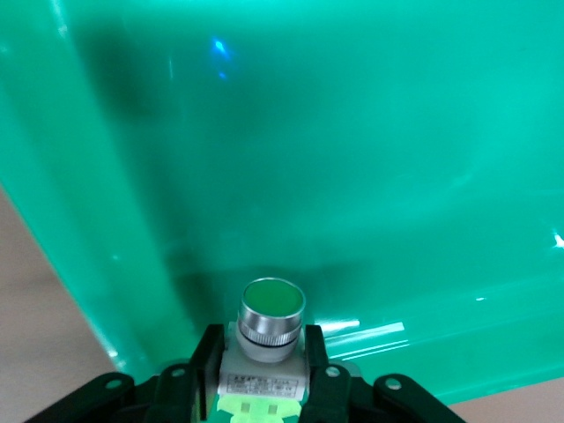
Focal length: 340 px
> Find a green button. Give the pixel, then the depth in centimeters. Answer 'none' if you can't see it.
271,312, 13 centimeters
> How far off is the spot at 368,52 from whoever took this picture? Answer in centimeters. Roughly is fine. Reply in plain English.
The camera is separated from the spot at 368,52 by 12 centimeters.
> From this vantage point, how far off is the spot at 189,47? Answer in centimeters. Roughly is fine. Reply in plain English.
In this image, the depth of the spot at 189,47 is roughly 11 centimeters.
